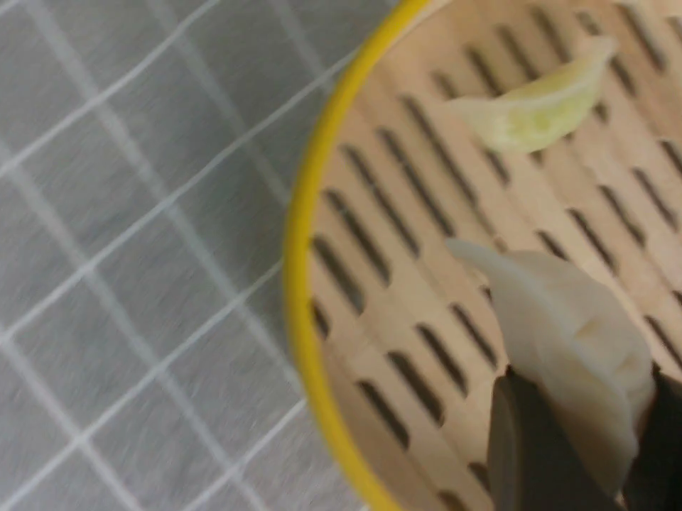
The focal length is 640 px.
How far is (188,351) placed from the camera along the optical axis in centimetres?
25.1

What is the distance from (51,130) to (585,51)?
0.20m

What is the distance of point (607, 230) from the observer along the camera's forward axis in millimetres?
241

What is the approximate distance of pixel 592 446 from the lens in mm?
101

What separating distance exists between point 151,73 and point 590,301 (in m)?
0.20

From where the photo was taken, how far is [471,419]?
23.5cm

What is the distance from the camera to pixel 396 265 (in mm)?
238

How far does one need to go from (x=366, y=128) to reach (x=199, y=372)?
114 millimetres

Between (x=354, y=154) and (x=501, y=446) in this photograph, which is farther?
(x=354, y=154)

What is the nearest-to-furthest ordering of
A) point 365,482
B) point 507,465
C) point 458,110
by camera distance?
point 507,465, point 365,482, point 458,110

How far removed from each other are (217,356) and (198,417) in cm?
2.5

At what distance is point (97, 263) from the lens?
9.82 inches

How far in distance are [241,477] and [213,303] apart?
69mm

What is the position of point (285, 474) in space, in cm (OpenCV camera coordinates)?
(-2.2, 8.6, 25.2)

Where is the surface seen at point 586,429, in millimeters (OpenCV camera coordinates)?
(38, 27, 101)

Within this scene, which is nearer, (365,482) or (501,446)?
(501,446)

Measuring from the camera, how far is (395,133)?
0.783 feet

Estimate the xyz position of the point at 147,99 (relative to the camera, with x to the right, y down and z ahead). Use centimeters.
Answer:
(-7.5, -6.1, 25.1)

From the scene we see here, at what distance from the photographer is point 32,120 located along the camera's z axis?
0.25m

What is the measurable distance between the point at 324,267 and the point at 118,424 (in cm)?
10.2

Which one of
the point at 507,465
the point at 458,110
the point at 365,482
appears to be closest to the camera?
the point at 507,465

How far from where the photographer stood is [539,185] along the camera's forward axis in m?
0.24

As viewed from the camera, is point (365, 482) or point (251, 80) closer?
point (365, 482)
